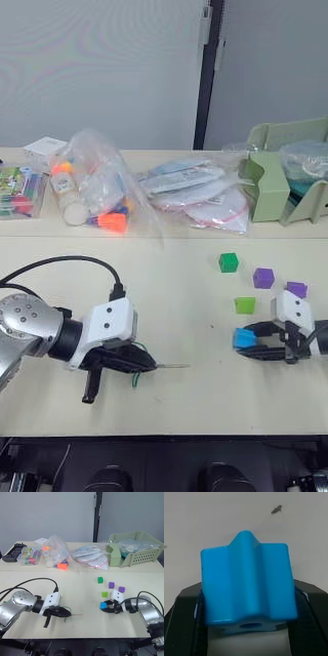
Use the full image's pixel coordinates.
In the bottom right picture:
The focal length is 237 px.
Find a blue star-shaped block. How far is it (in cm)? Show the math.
Position in the image: (248, 586)
Edges: (245, 530), (250, 619)
Size in the image = √((250 - 245)² + (619 - 530)²) = 89 px
Physical size ≈ 2.8 cm
Depth = focal length × physical size / size in the image = 237 × 2.8 / 89 = 7.5 cm
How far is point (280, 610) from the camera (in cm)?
7.5
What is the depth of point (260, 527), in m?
0.111
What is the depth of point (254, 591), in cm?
7.0
